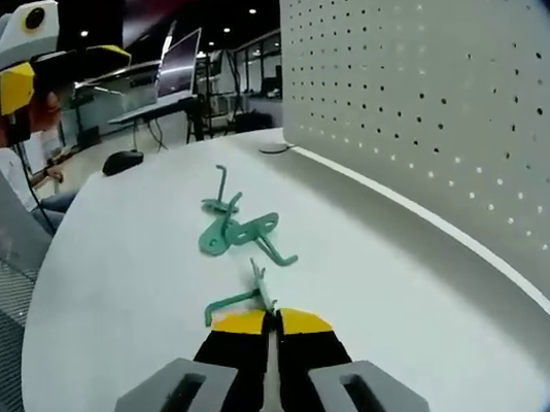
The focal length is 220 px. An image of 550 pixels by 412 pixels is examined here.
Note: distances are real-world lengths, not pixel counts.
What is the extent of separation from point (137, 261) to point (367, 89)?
30.2cm

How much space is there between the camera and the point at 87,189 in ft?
1.006

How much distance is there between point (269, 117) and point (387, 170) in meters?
2.306

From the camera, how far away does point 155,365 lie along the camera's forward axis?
8.4 centimetres

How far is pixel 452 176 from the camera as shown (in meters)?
0.159

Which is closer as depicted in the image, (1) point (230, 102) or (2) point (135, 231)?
(2) point (135, 231)

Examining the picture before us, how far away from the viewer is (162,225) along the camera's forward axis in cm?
20.3

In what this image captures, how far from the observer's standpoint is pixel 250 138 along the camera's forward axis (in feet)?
1.615

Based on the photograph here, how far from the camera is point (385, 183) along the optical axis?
241 mm

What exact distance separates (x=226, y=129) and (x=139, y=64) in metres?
3.374

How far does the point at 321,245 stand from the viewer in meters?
0.174

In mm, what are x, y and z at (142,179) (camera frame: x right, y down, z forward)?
(-220, -44, 313)

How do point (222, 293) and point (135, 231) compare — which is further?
point (135, 231)

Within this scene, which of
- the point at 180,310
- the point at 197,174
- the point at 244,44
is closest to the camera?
the point at 180,310

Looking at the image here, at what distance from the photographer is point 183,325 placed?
0.110 m

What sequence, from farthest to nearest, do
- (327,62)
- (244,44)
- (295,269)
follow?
1. (244,44)
2. (327,62)
3. (295,269)

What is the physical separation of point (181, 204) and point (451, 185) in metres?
0.294

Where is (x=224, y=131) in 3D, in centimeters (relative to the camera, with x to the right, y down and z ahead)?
(-102.4, -151.0, 413.4)

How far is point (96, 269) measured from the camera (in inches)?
5.60

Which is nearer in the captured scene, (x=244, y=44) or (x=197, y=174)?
(x=197, y=174)

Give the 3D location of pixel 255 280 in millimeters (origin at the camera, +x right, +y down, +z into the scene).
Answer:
(-13, 51, 143)

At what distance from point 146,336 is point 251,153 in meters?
0.342

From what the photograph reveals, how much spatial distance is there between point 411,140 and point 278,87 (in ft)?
9.016
